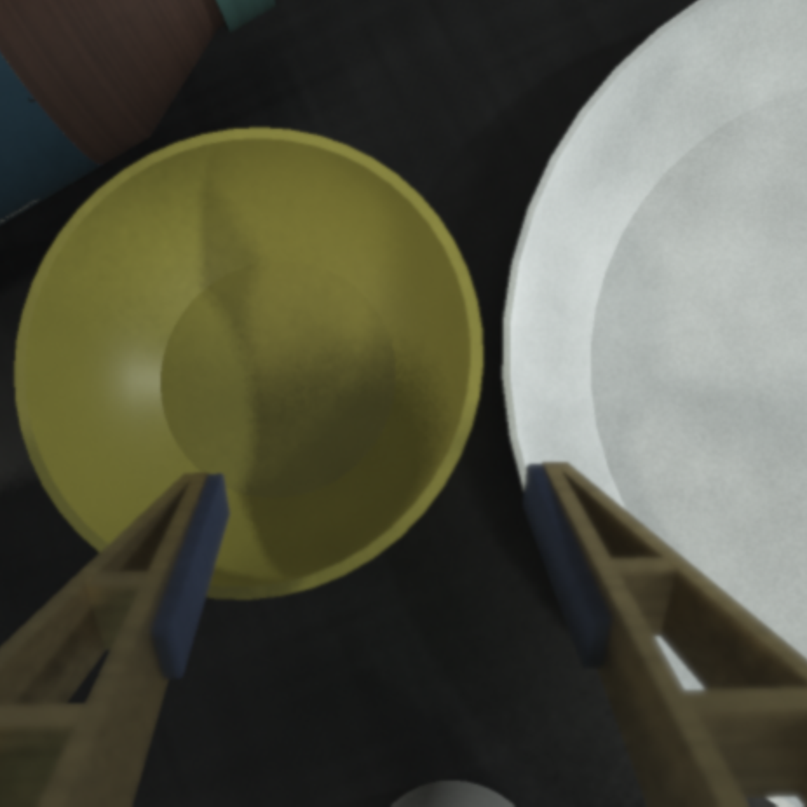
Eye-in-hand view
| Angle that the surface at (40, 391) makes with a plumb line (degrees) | 5 |
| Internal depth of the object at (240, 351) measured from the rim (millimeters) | 31 |
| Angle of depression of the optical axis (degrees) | 83 |
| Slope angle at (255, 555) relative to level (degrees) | 62 |
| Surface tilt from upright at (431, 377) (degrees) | 38 |
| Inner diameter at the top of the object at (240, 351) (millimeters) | 92 |
